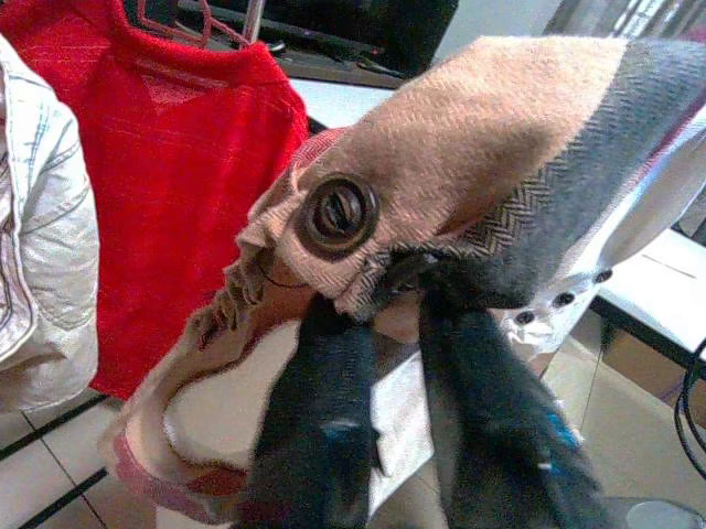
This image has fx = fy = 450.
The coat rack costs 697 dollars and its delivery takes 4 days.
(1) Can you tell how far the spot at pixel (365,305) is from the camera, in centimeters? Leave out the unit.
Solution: 7.6
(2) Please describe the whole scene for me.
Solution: A dark two-fingered gripper is holding a peach and grey piece of clothing with a large brown button. A bright red garment and a cream-coloured one hang to the left, and a white garment with dark buttons is on the right. Behind them are white table surfaces and a dark screen, with a tiled floor below.
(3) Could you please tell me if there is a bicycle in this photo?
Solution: No, there isn't.
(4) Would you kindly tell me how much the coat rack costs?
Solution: 697 dollars
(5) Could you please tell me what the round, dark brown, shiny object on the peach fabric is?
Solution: It is a large button.
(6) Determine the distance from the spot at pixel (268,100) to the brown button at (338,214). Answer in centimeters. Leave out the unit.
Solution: 56.4
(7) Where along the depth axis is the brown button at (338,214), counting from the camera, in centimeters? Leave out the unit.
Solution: 8.0
